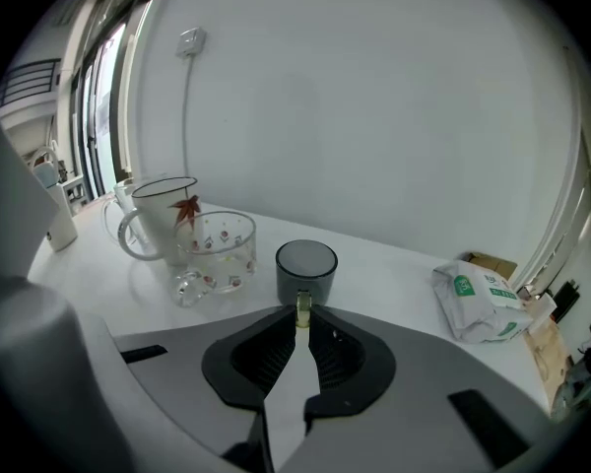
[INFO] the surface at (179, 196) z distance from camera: 123mm
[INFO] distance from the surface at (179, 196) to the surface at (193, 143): 406mm
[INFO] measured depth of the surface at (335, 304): 145mm
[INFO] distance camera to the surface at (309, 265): 119mm
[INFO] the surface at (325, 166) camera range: 342mm
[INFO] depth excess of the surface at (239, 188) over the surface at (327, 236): 155mm
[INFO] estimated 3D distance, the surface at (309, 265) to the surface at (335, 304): 63mm
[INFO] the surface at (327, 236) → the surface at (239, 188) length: 306mm
